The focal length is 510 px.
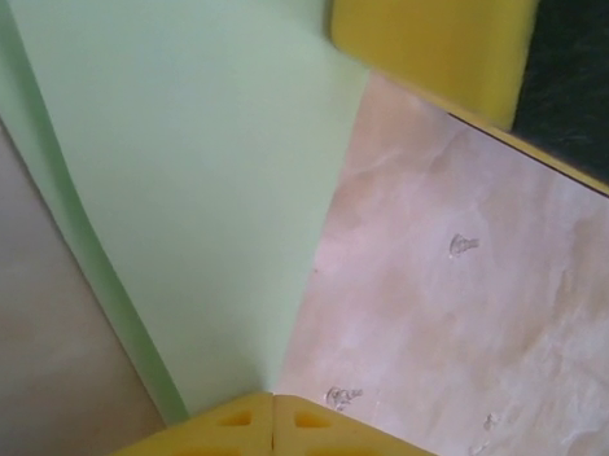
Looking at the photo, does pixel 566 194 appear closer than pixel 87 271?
No

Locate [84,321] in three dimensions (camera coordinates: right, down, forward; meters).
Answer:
(-0.033, 0.014, 0.075)

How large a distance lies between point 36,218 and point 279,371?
57mm

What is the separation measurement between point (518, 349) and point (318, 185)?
0.12 m

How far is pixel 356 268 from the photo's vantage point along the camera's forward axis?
4.50 inches

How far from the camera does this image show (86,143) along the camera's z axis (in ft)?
0.23

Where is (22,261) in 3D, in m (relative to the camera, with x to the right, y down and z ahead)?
(-0.039, 0.005, 0.068)

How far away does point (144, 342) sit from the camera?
0.270 ft

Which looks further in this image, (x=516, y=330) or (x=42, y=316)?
(x=516, y=330)

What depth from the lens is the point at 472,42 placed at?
6.3cm

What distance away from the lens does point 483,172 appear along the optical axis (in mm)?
142

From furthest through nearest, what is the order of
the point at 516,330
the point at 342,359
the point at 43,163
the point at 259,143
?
the point at 516,330 > the point at 342,359 > the point at 259,143 > the point at 43,163

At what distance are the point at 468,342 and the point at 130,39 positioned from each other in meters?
0.13

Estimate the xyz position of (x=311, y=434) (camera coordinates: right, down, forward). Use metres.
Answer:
(0.001, 0.030, 0.074)

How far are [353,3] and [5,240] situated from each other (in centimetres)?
6.6

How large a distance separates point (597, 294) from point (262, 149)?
188 millimetres

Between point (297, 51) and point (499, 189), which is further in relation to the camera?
point (499, 189)

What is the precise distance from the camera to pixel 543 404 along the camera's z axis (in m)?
0.20

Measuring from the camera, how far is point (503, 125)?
62 mm

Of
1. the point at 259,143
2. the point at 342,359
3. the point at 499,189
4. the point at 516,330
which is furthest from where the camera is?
the point at 516,330

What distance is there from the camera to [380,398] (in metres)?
0.13

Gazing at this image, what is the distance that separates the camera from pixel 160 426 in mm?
87

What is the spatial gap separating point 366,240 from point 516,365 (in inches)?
3.89
